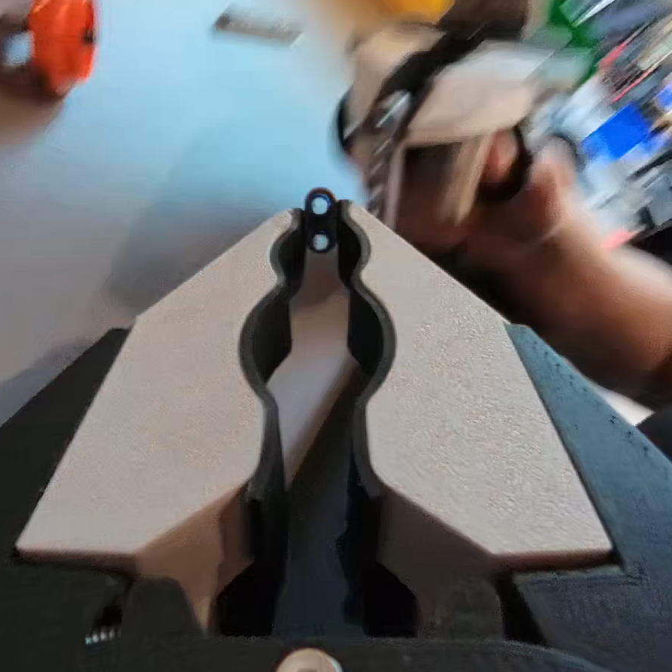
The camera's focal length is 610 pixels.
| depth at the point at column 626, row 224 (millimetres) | 4068 |
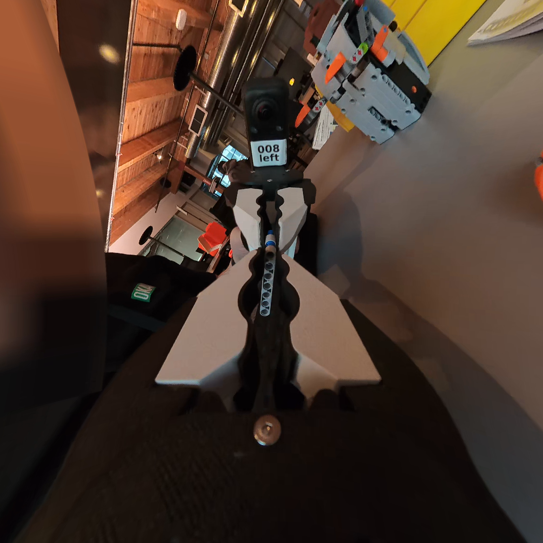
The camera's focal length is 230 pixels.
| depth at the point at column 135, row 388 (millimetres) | 62 |
